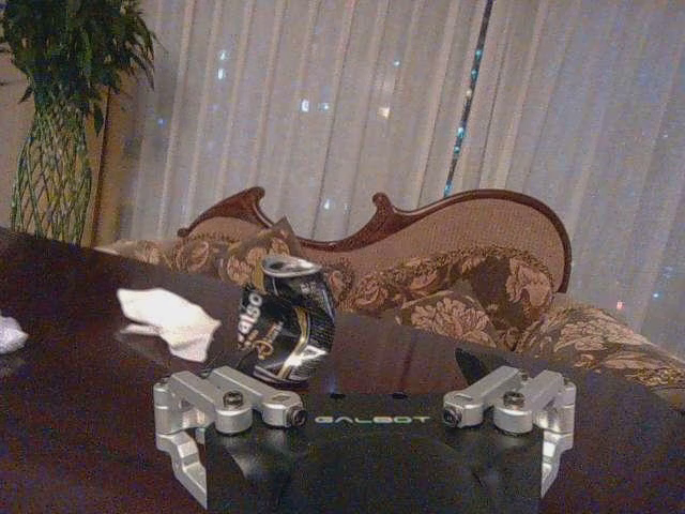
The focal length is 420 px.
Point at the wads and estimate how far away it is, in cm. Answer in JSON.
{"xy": [166, 317], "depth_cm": 39.0}
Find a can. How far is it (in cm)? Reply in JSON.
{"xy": [284, 319], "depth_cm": 36.6}
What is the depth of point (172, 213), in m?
2.66
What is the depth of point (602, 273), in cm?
226.5
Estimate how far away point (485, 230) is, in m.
1.69
